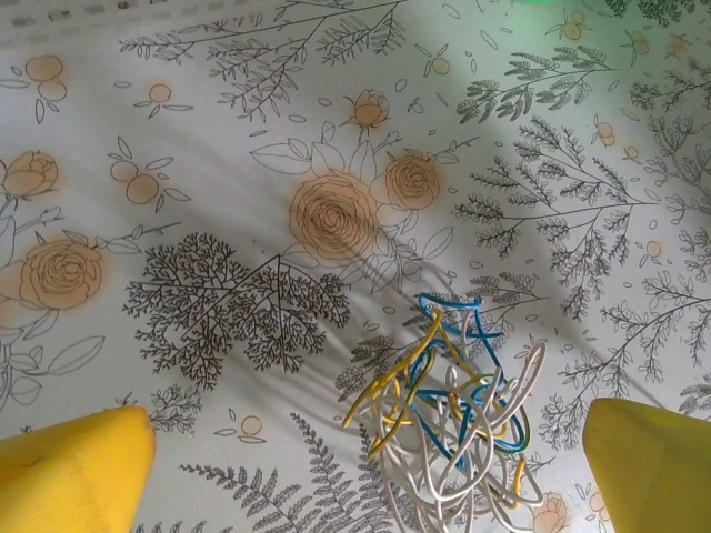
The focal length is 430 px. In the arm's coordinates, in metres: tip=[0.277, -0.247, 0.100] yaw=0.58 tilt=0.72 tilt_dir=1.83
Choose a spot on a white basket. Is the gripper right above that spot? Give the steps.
White basket: at (28, 21)
Spot straight below the gripper: (311, 398)
Gap right in the picture ~ -0.112 m
Gap up in the picture ~ 0.144 m
Picture right, in the arm's axes = (cos(yaw), sin(yaw)) = (cos(0.58), sin(0.58)) = (0.836, 0.548)
Picture up, in the arm's axes = (-sin(yaw), cos(yaw)) = (-0.548, 0.836)
Move = gap right * picture right + gap up * picture up = -0.112 * (0.836, 0.548) + 0.144 * (-0.548, 0.836) = (-0.173, 0.059) m
New position = tip + move = (0.277, -0.247) + (-0.173, 0.059) = (0.104, -0.188) m
Length of the move = sqrt((-0.173)**2 + 0.059**2) = 0.183 m
Lined up (within 0.02 m)? 0.183 >= 0.02, so no
